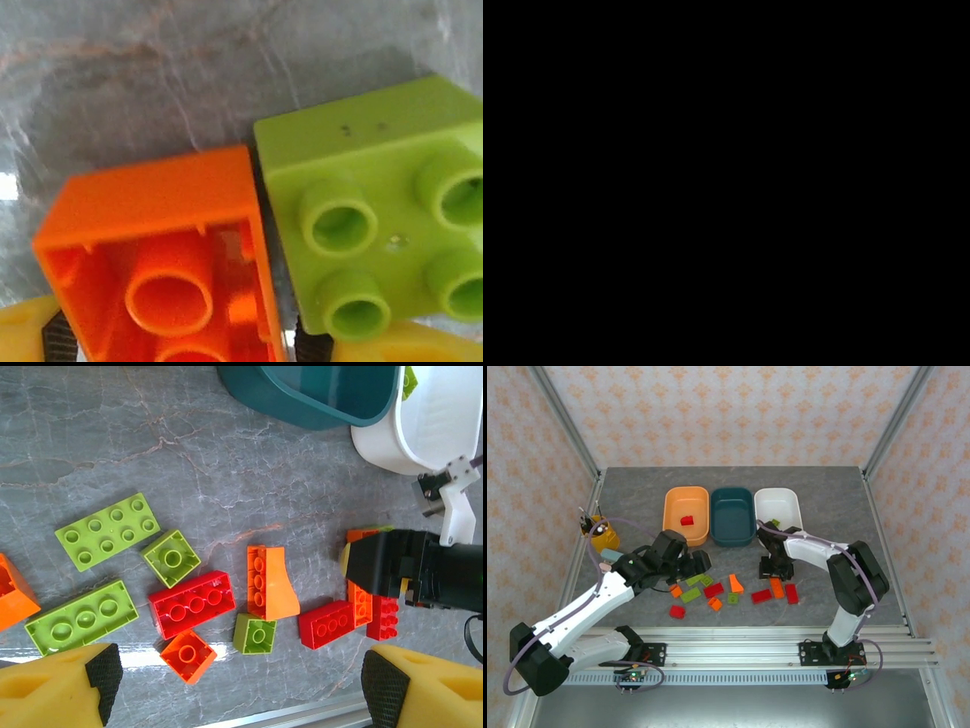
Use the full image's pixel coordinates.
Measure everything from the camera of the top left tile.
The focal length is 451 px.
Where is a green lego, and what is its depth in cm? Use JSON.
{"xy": [392, 208], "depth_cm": 6.2}
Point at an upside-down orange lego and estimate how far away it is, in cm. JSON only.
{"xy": [168, 243], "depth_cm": 6.5}
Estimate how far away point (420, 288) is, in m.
0.067
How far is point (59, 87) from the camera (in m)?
0.077
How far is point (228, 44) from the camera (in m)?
0.072
